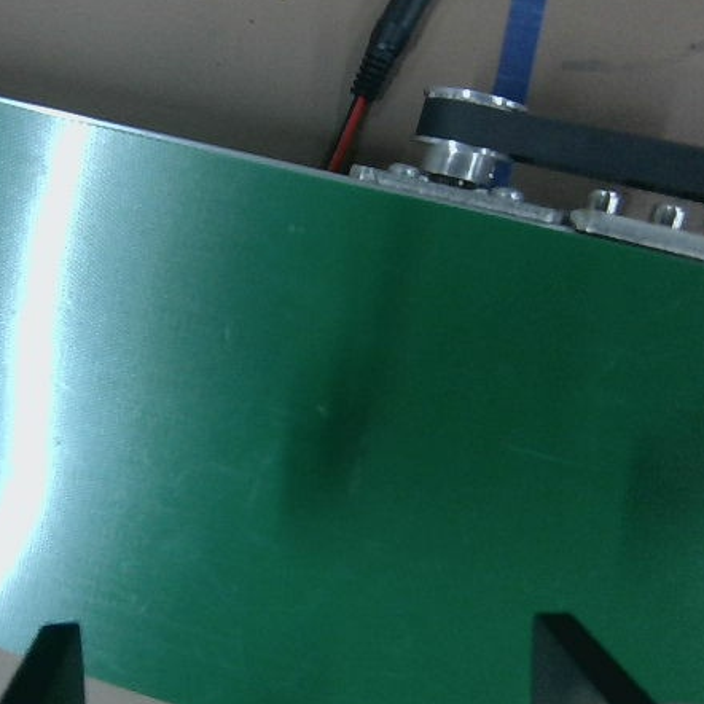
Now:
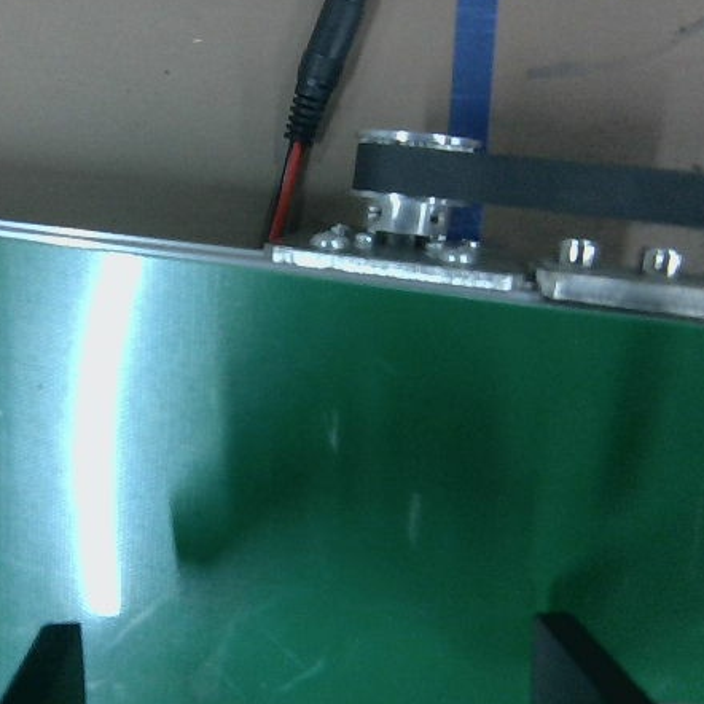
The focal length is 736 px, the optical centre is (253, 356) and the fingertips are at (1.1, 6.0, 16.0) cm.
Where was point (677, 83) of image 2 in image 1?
[684, 88]
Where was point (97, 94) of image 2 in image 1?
[184, 32]
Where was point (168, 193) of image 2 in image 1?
[238, 128]
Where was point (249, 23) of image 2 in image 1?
out of view
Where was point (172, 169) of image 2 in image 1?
[245, 108]
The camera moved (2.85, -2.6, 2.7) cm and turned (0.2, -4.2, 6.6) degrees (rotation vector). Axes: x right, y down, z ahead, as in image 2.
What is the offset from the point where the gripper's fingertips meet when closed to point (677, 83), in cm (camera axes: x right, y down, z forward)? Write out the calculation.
In image 1: (684, 88)
Lens distortion: small
Without the rotation = (684, 88) rotated by (-0.2, 4.2, -6.6) degrees = (723, 26)
Disparity in y = 26 - 83 = -57 px
Pixels from centre = 26 - 356 = -330 px
Depth = (focal length × move down - pixels from centre × move ahead) / disparity = (736 × (-2.6) - (-330) × 2.7) / (-57) = (-1913.6 - (-891)) / (-57) = -1022.6 / (-57) = 17.9 cm
Right of the camera = (x - centre x) × depth / focal length = (677 - 253) × 17.9 / 736 = 10.3 cm
Down from the camera = (y - centre y) × depth / focal length = (83 - 356) × 17.9 / 736 = -6.6 cm
From the fingertips = (right, down, depth) - fingertips = (10.3, -6.6, 17.9) - (1.1, 6.0, 16.0) = (9.2, -12.6, 1.9) cm
If I closed now, would that point be between the fingertips? no
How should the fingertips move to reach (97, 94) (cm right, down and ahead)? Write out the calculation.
In image 1: (184, 32)
Lens distortion: small
Without the rotation = (184, 32) rotated by (-0.2, 4.2, -6.6) degrees = (202, 44)
Disparity in x = 202 - 97 = 105 px
Pixels from centre = 202 - 253 = -51 px
Depth = (focal length × move right - pixels from centre × move ahead) / disparity = (736 × 2.85 - (-51) × 2.7) / 105 = (2097.6 - (-137.7)) / 105 = 2235.3 / 105 = 21.3 cm
Right of the camera = (x - centre x) × depth / focal length = (97 - 253) × 21.3 / 736 = -4.5 cm
Down from the camera = (y - centre y) × depth / focal length = (94 - 356) × 21.3 / 736 = -7.6 cm
From the fingertips = (right, down, depth) - fingertips = (-4.5, -7.6, 21.3) - (1.1, 6.0, 16.0) = (-5.6, -13.6, 5.3) cm
If I closed now, would that point be between the fingertips? no
